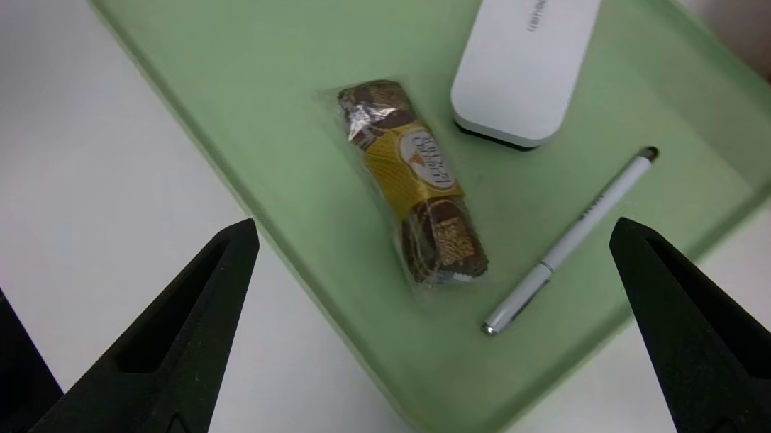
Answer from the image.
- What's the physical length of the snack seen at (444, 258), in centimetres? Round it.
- I'd say 11 cm.
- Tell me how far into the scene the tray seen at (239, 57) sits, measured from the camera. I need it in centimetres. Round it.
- That's 28 cm.
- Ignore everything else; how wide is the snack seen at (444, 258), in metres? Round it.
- Something like 0.04 m.
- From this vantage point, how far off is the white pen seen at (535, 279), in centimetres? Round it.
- Roughly 24 cm from the viewpoint.
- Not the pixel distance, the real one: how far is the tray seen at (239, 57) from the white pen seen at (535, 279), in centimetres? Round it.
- It comes to 22 cm.
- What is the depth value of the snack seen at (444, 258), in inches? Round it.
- It's 9 in away.
